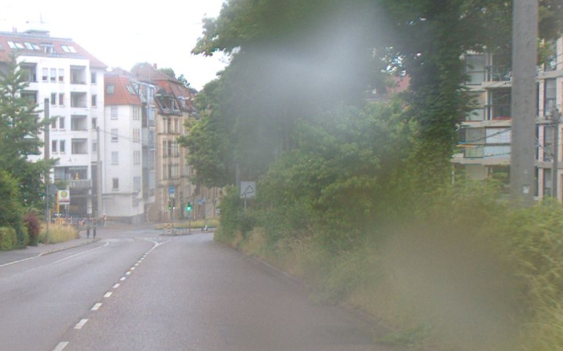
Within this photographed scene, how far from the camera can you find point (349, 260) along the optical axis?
20.3 m

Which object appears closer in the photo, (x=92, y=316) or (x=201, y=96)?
(x=92, y=316)

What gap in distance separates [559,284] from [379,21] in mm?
7006

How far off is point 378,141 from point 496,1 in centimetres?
743

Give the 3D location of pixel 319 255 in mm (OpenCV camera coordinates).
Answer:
(968, 1975, 28158)

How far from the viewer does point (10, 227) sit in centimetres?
5099

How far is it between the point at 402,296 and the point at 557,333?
536 centimetres

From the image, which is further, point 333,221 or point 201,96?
point 201,96

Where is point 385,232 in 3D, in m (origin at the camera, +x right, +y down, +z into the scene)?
(2.18, 1.15, 23.07)

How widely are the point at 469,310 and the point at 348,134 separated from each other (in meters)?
11.4

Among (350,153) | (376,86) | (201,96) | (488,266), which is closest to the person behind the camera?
(488,266)

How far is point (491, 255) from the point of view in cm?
1213

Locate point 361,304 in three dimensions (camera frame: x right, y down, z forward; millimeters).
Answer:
(1283, 1992, 17607)

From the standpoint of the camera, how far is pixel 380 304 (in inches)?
650

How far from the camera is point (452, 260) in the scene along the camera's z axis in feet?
44.1

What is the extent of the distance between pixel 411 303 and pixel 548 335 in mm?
4724

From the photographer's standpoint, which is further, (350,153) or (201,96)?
(201,96)

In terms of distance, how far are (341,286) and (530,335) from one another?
9.86 meters

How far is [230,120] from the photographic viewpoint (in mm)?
47072

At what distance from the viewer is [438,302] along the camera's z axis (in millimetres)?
13187

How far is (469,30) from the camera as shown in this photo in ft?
55.5

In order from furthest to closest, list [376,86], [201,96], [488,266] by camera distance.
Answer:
[201,96], [376,86], [488,266]

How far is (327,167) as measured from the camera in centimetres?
2291
